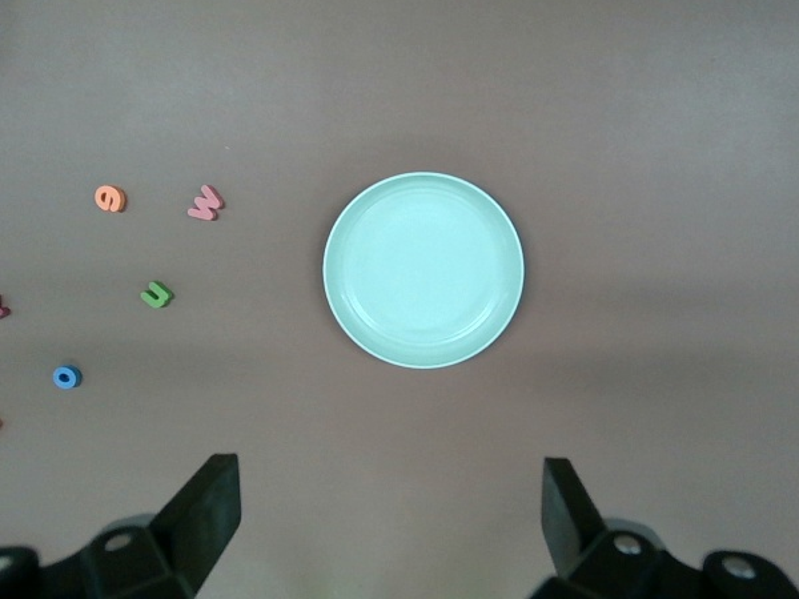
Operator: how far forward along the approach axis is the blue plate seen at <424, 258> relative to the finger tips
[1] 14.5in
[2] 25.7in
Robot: 1
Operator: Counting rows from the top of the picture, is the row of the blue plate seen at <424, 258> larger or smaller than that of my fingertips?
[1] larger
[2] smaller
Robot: 2
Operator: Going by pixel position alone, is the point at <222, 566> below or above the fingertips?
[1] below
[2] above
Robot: 1
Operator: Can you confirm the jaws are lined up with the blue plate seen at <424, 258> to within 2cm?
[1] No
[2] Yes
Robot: 1
